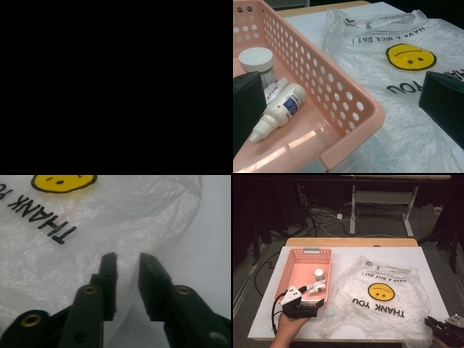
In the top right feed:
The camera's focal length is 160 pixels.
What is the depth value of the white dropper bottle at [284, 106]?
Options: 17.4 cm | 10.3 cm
17.4 cm

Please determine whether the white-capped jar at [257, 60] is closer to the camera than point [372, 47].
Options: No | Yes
Yes

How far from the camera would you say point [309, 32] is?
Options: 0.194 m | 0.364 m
0.364 m

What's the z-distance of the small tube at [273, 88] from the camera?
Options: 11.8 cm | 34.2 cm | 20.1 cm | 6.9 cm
20.1 cm

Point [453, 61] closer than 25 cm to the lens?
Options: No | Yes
No

